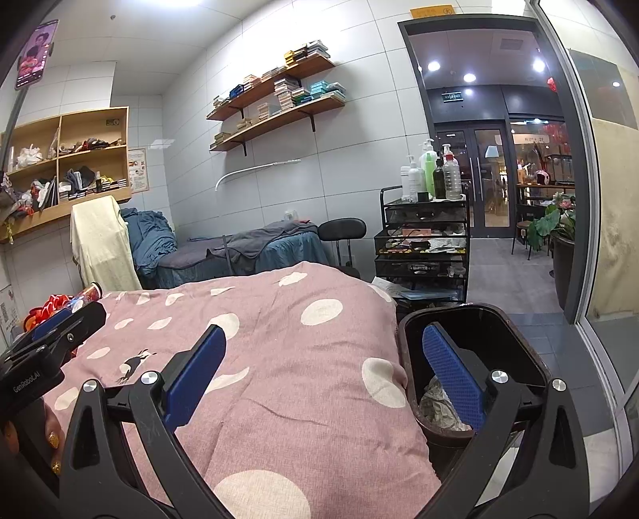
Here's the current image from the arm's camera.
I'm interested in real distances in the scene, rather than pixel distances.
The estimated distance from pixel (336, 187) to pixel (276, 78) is 0.89 m.
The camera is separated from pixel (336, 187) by 1.54 m.
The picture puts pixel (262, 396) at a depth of 0.21 m.
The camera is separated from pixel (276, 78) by 1.32 m.
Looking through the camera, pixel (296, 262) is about 1.31 m away.
